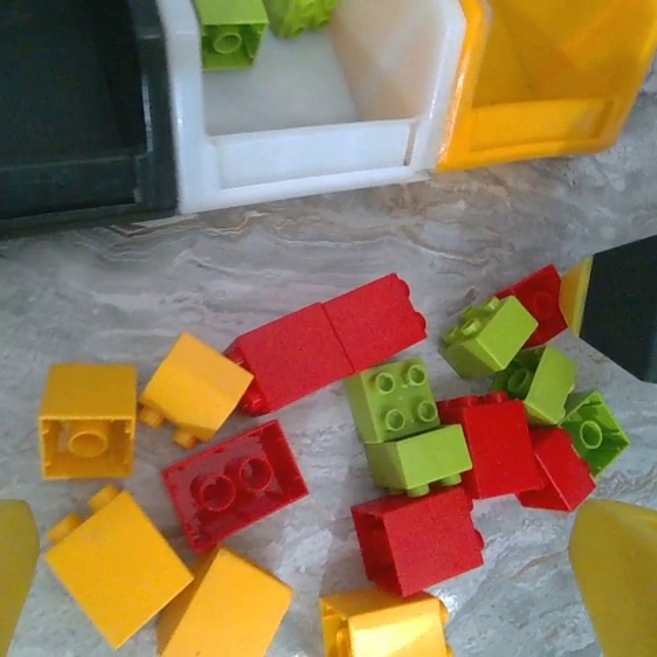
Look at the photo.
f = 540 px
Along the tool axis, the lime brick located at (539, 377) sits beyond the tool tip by 0.142m.
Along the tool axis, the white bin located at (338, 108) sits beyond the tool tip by 0.232m.
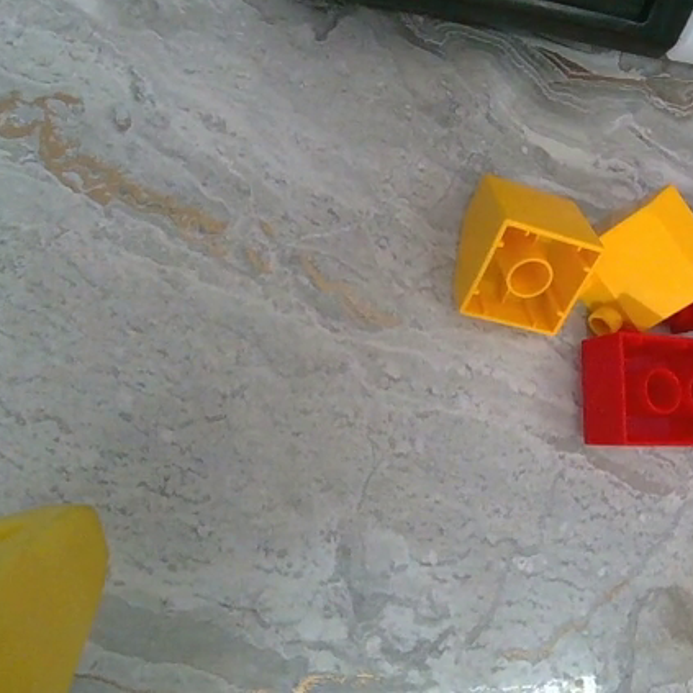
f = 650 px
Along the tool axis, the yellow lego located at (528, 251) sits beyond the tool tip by 0.096m.
